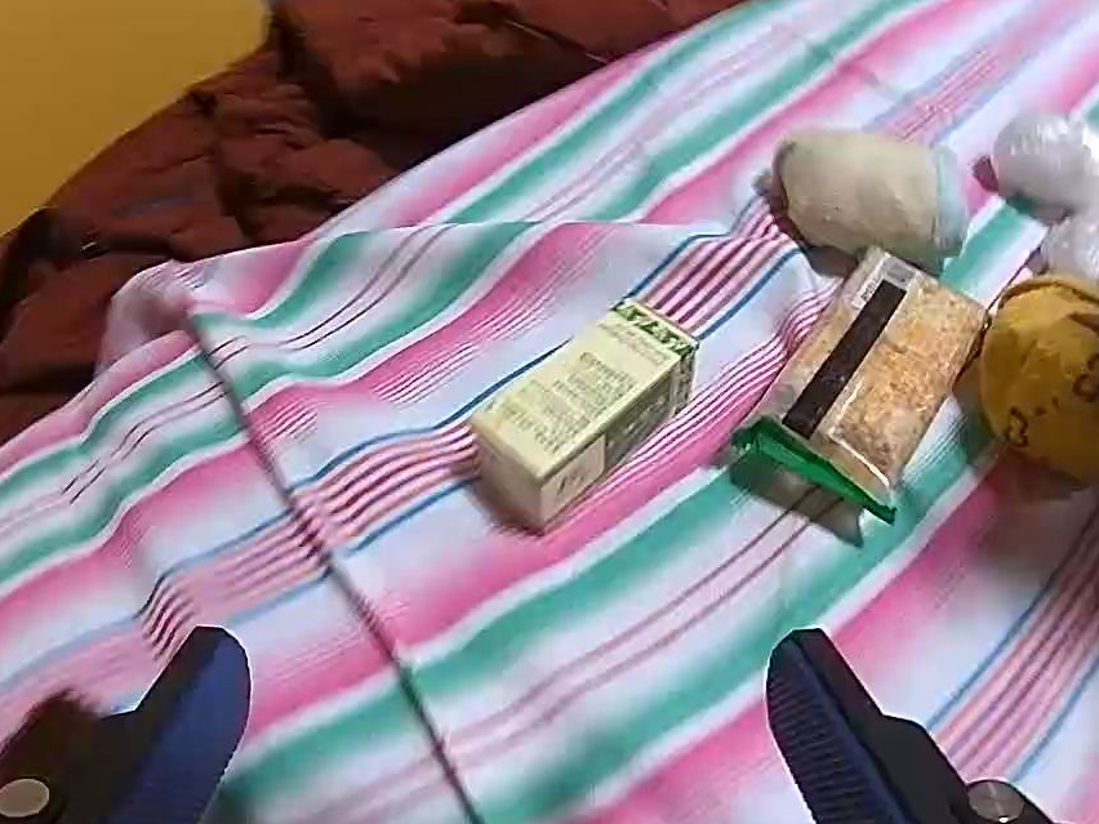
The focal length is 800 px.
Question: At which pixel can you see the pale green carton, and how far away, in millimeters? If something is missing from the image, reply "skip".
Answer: <587, 409>, 233 mm

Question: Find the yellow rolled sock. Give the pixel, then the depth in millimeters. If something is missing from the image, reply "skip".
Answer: <1064, 377>, 191 mm

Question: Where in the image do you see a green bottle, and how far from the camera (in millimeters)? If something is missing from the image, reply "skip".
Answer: skip

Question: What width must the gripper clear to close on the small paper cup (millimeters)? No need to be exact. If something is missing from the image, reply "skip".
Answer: skip

